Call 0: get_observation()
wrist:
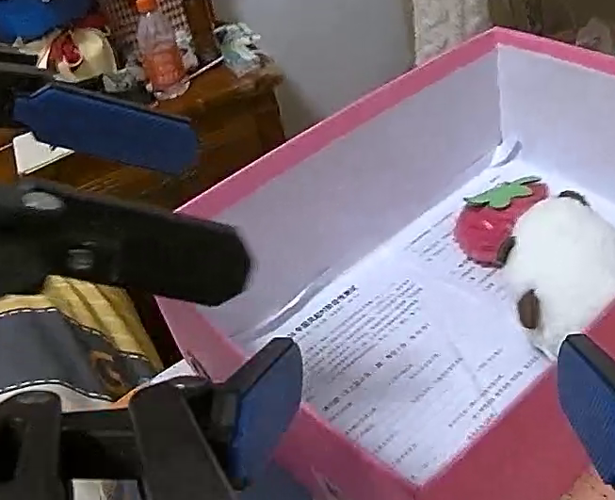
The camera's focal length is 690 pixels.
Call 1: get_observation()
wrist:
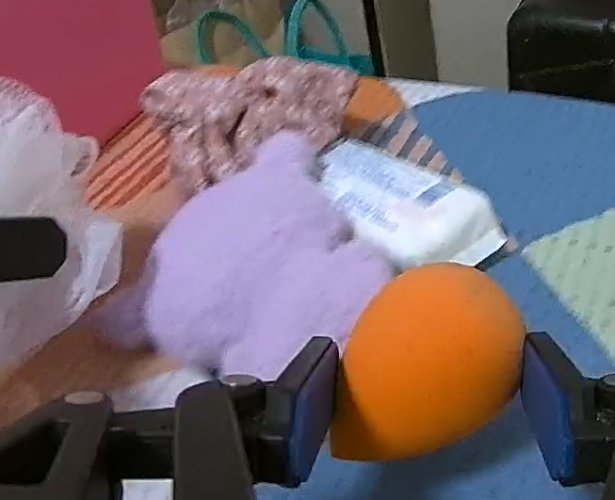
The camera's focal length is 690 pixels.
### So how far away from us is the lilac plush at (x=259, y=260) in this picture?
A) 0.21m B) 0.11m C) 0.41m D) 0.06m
A

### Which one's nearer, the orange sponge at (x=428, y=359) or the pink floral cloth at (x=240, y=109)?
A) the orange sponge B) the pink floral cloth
A

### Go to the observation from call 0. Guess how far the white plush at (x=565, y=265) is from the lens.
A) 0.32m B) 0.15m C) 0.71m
A

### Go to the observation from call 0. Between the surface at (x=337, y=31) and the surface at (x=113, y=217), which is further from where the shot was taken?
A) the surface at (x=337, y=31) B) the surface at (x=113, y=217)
A

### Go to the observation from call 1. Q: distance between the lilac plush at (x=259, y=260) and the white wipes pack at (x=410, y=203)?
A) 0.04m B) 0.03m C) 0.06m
C

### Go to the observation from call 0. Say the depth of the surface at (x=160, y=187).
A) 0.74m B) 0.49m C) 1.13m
C

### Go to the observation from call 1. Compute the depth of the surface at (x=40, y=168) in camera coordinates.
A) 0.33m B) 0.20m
B

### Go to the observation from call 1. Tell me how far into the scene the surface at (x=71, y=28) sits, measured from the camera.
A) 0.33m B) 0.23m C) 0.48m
A

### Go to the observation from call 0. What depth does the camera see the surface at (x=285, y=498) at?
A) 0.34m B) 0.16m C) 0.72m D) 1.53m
A

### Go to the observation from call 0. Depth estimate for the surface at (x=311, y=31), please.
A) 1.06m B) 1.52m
B

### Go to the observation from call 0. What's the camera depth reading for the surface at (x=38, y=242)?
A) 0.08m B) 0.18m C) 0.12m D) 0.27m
C

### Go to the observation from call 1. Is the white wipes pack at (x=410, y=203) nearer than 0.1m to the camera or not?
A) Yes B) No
B

